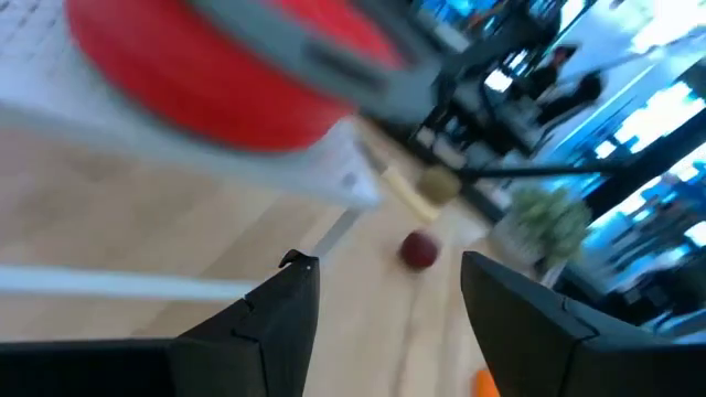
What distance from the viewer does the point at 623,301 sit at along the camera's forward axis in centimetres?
72.5

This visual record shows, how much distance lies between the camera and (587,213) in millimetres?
578

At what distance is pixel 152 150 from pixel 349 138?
0.138 metres

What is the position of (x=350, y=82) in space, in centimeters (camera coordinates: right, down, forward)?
(-0.2, -3.5, 10.4)

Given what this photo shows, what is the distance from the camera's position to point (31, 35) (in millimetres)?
153

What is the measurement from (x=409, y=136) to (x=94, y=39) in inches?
23.23

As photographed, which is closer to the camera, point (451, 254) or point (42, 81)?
point (42, 81)

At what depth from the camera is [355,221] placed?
0.247 meters

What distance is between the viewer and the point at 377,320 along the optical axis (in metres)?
0.352

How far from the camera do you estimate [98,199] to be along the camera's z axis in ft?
0.880

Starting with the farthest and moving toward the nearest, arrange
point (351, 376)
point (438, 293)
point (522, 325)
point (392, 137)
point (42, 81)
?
point (392, 137) > point (438, 293) > point (351, 376) > point (42, 81) > point (522, 325)

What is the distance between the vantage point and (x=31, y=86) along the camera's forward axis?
13.7 cm

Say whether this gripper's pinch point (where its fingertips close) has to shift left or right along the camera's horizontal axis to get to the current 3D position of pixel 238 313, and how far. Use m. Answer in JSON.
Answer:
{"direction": "left", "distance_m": 0.032}

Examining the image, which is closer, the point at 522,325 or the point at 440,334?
the point at 522,325

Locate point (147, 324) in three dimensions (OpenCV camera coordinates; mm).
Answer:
(-135, 80, 230)

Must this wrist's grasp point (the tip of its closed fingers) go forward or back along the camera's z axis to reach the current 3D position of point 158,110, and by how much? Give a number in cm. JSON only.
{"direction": "forward", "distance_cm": 3.8}

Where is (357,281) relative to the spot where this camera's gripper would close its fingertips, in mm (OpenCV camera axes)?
(-8, 64, 262)

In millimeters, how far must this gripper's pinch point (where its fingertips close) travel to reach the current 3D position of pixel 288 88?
73

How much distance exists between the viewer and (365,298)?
1.186ft

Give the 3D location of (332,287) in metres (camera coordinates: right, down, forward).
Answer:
(-0.023, 0.083, 0.346)

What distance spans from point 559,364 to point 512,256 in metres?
0.603

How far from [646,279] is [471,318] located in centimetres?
83.5

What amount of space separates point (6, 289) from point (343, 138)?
0.720 ft

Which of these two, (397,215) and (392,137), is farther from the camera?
(392,137)

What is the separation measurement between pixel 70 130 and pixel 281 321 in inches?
5.11

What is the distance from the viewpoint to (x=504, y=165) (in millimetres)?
664

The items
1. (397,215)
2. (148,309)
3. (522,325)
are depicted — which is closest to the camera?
(522,325)
